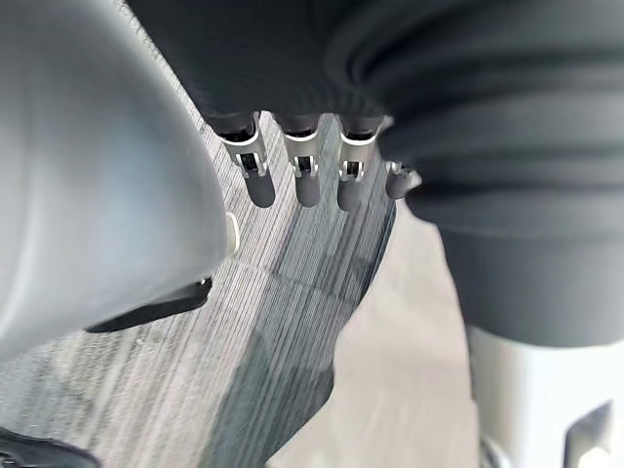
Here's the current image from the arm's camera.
> Given pixel (151, 23) and pixel (262, 195), return the one closer to the camera.
pixel (151, 23)
> Is the distance from the camera to pixel (16, 277) greater than the distance to pixel (277, 396)? (yes/no)
no
> Is it pixel (291, 262) or pixel (412, 168) that's farther from the camera?
pixel (291, 262)
> Compute the norm of the vector from pixel (201, 184) to pixel (412, 168).
13.5 cm
> Q: distance between pixel (277, 396) and pixel (262, 195)?
49.3 cm
> Can you measure pixel (151, 23) to pixel (16, 277)?
8.9 cm
